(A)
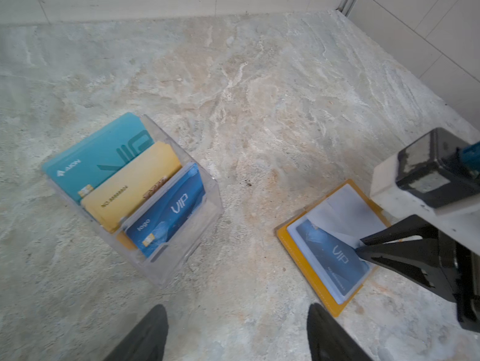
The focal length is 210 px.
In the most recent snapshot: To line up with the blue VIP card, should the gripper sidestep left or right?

left

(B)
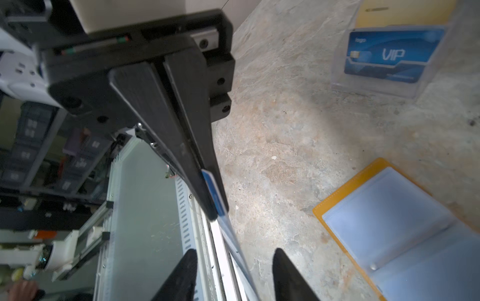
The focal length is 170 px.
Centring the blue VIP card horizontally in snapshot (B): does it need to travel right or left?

left

